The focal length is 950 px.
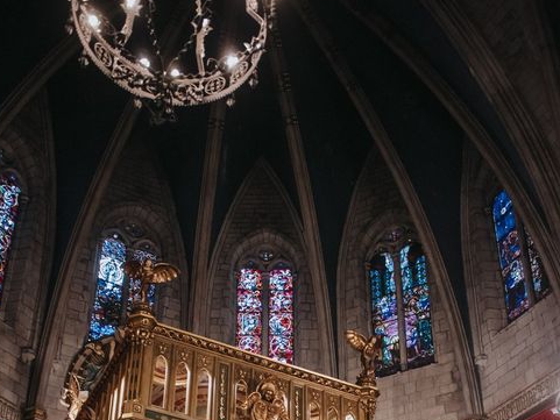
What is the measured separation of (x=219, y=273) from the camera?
17982 millimetres

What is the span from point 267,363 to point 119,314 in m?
7.83

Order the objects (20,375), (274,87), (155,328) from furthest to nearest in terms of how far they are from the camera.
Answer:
(274,87) > (20,375) > (155,328)

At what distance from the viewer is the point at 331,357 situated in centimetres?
1661

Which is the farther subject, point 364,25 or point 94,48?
point 364,25

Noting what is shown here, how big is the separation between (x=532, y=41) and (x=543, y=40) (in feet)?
0.65

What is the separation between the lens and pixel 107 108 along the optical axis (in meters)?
17.9

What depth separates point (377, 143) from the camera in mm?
17422

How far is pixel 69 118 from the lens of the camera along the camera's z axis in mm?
17691

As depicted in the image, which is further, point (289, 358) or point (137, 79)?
point (289, 358)

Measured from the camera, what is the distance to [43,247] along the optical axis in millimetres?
16867

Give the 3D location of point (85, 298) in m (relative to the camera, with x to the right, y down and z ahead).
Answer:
(-3.42, 1.56, 16.82)

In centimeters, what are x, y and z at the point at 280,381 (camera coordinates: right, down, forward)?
(0, 176, 975)

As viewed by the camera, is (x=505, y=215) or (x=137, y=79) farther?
(x=505, y=215)

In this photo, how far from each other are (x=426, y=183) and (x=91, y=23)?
29.1 feet

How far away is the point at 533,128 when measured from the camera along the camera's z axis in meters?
14.4

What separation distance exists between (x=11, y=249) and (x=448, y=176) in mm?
7859

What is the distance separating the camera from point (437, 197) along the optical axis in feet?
56.3

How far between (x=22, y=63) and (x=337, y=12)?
18.7 feet

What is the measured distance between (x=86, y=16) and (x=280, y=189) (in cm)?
955

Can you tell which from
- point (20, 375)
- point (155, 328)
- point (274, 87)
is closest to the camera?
point (155, 328)

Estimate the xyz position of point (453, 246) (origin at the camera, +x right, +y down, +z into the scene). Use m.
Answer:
(3.07, 0.64, 16.79)

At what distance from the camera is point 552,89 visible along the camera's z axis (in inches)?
558
